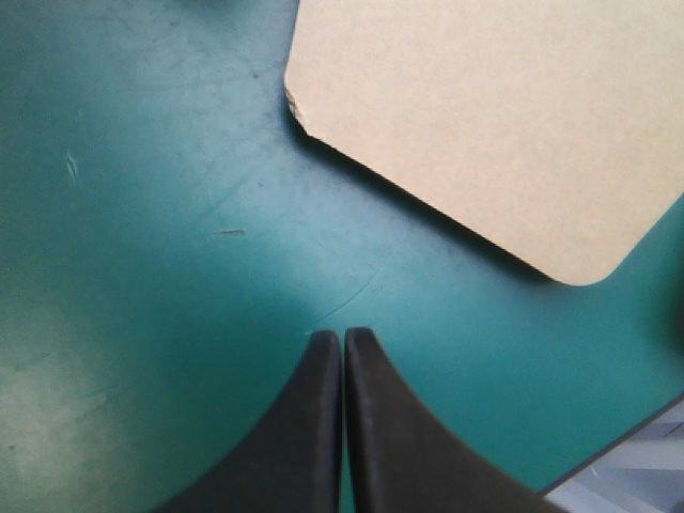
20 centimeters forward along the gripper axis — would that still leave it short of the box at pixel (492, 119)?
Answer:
no
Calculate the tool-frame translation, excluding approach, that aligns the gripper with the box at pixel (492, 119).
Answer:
The gripper should go 5.3 centimeters to the right and 4.3 centimeters up.
